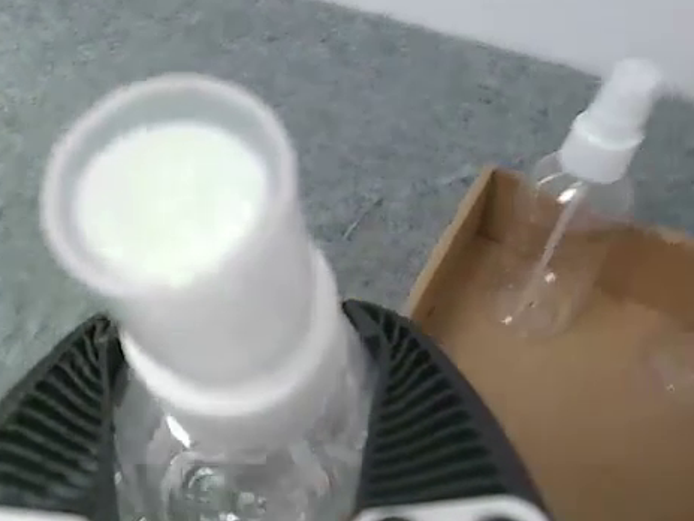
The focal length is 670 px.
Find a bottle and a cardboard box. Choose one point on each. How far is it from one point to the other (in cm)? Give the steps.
Bottle: pixel (573, 199), depth ≈ 29.6 cm
Cardboard box: pixel (627, 460), depth ≈ 31.2 cm
Gap across the image ≈ 12.4 cm
Depth gap = 31.2 − 29.6 = 1.6 cm
Total distance = √(gap across the image² + depth gap²) = √(12.4² + 1.6²) = 12.5 cm
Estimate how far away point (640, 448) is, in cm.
31.5
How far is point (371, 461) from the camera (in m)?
0.092
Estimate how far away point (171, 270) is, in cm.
7.7
